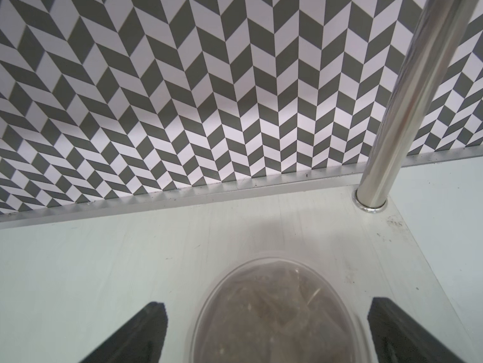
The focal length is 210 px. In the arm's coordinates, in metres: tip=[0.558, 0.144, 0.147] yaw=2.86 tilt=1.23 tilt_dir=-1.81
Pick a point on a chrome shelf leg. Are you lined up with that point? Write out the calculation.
Chrome shelf leg: pixel (402, 94)
Where the gripper would land, going straight down: (273, 338)
Offset right in the picture ≈ 0.089 m
Offset up in the picture ≈ 0.101 m
Picture right, in the arm's axes = (cos(yaw), sin(yaw)) = (cos(2.86), sin(2.86)) = (-0.961, 0.278)
Picture up, in the arm's axes = (-sin(yaw), cos(yaw)) = (-0.278, -0.961)
Move = offset right * picture right + offset up * picture up = 0.089 * (-0.961, 0.278) + 0.101 * (-0.278, -0.961) = (-0.114, -0.072) m
Goal = tip + move = (0.558, 0.144) + (-0.114, -0.072) = (0.444, 0.072) m
Length of the move = sqrt((-0.114)^2 + (-0.072)^2) = 0.135 m
Lined up (within 0.02 m)? 0.135 >= 0.02, so no
